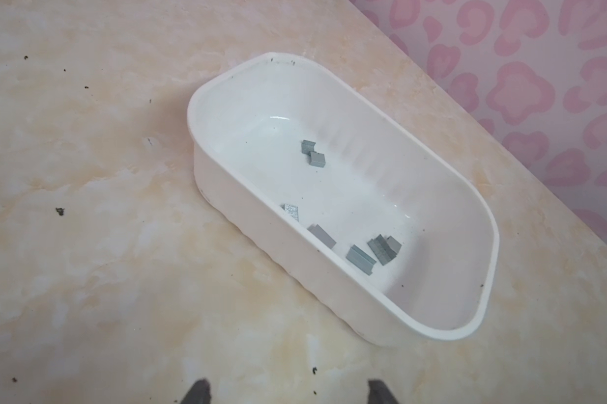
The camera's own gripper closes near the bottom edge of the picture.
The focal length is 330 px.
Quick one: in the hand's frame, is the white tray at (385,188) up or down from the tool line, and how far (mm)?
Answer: 42 down
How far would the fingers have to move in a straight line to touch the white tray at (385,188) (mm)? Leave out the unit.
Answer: 266
